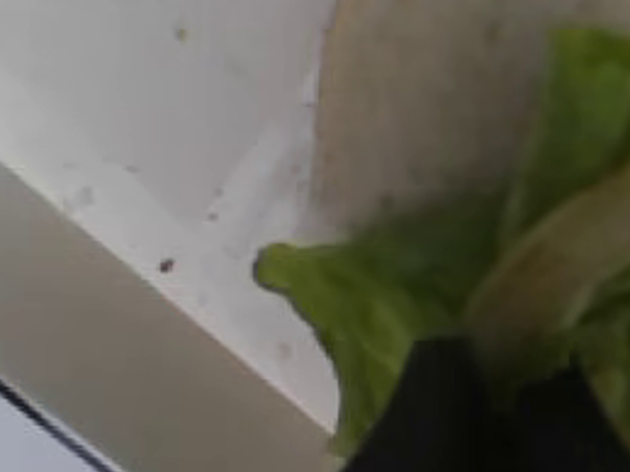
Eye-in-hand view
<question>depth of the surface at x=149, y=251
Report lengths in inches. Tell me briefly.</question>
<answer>Somewhere near 7.6 inches.</answer>
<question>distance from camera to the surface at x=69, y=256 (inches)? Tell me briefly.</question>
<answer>Somewhere near 7.5 inches.</answer>
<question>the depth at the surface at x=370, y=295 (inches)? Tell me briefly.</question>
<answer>Depth: 5.9 inches.</answer>
